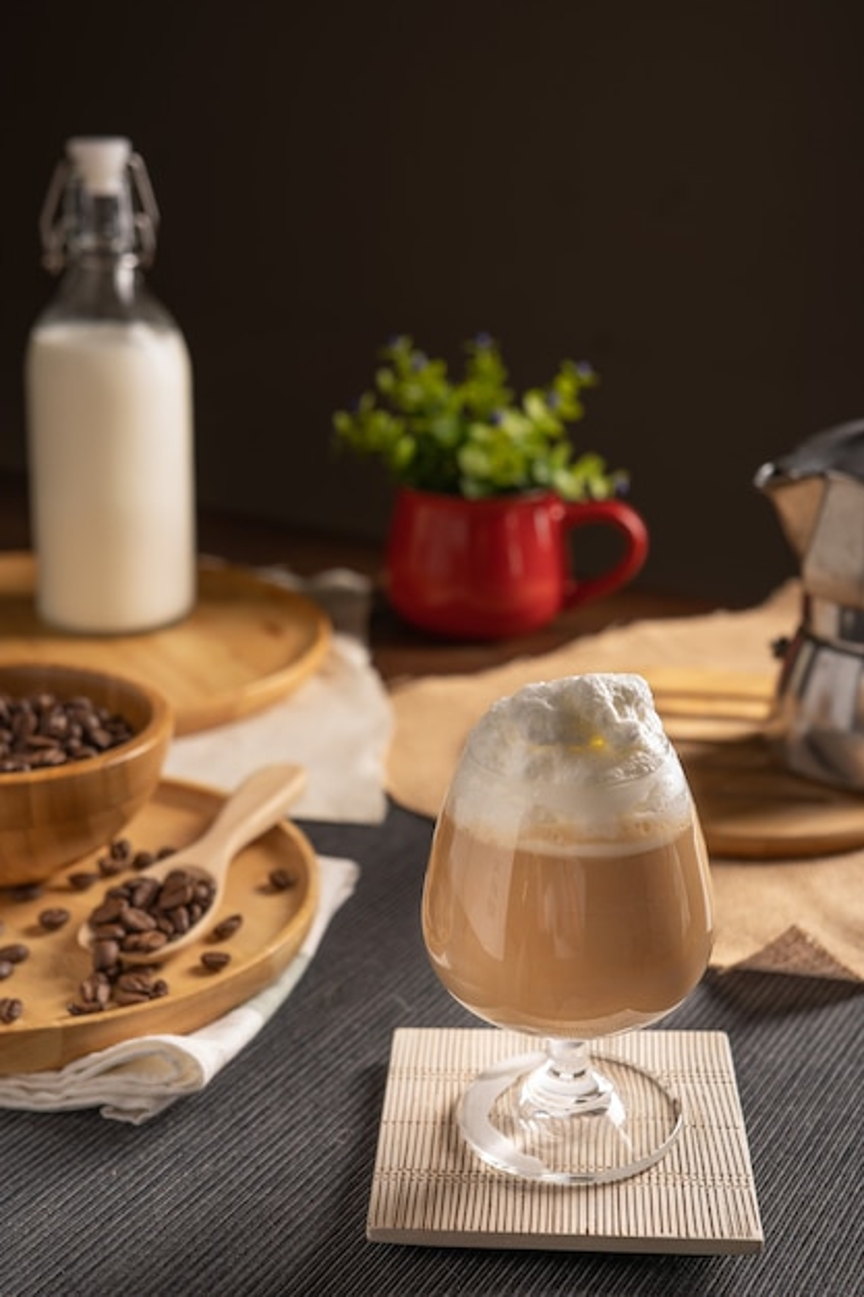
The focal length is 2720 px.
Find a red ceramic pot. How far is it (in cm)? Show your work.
Pixel: (498, 560)
Edge pixels: (386, 570), (647, 545)
Apparent size = √((647 − 386)² + (570 − 545)²) = 262 px
True size ≈ 11.5 cm
Distance from the camera = focal length × true size ÷ apparent size = 2720 × 11.5 ÷ 262 = 119.4 cm
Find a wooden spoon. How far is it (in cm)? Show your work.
Pixel: (220, 848)
Edge pixels: (123, 962), (295, 765)
Apparent size = √((295 − 123)² + (962 − 765)²) = 262 px
True size ≈ 9.2 cm
Distance from the camera = focal length × true size ÷ apparent size = 2720 × 9.2 ÷ 262 = 95.5 cm
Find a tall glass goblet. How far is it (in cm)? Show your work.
Pixel: (568, 923)
Edge pixels: (568, 678), (568, 1179)
Apparent size = 1179 − 678 = 501 px
True size ≈ 14.3 cm
Distance from the camera = focal length × true size ÷ apparent size = 2720 × 14.3 ÷ 501 = 77.6 cm
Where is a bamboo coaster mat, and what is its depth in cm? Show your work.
Pixel: (562, 1215)
Edge pixels: (380, 1148), (749, 1169)
Apparent size = √((749 − 380)² + (1169 − 1148)²) = 370 px
True size ≈ 10.8 cm
Distance from the camera = focal length × true size ÷ apparent size = 2720 × 10.8 ÷ 370 = 79.4 cm
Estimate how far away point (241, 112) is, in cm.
145.6
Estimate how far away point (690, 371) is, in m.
1.353
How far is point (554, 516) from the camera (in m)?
1.197
